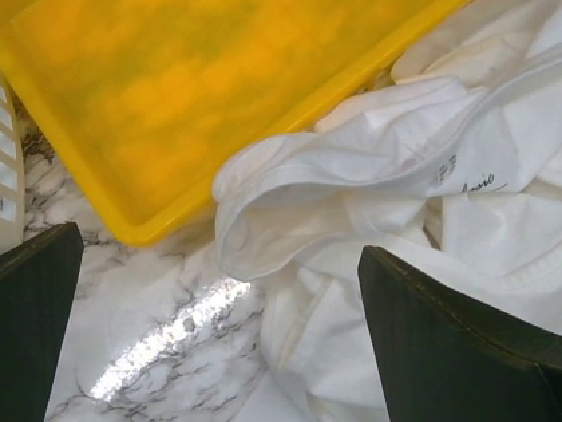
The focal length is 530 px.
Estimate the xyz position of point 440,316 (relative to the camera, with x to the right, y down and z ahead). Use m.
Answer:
(0.027, 0.018, 0.094)

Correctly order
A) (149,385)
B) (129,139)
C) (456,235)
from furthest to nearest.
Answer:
(129,139) → (149,385) → (456,235)

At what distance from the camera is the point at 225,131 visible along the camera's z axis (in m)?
0.36

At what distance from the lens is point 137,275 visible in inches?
13.72

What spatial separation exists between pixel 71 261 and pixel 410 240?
0.647 feet

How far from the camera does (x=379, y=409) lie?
286 mm

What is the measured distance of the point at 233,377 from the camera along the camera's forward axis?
33.3 cm

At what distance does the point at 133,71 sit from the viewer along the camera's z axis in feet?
1.24

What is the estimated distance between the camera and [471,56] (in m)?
0.34

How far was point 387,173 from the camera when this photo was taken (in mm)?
247

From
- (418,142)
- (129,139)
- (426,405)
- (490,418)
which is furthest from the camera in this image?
(129,139)

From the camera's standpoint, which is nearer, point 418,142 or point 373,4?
point 418,142

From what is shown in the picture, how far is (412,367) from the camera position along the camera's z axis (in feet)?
0.35

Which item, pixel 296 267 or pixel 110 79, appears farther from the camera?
pixel 110 79

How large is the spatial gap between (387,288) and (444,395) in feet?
0.12

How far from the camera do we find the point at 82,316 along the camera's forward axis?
0.34 m

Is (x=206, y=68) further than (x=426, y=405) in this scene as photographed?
Yes

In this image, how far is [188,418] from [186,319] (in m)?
0.06

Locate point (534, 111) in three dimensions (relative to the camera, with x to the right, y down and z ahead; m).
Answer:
(0.140, -0.055, 0.300)

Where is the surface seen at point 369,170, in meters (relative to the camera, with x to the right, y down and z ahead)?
(0.040, -0.019, 0.245)

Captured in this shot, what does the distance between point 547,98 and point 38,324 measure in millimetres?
289

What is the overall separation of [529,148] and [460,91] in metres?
0.05
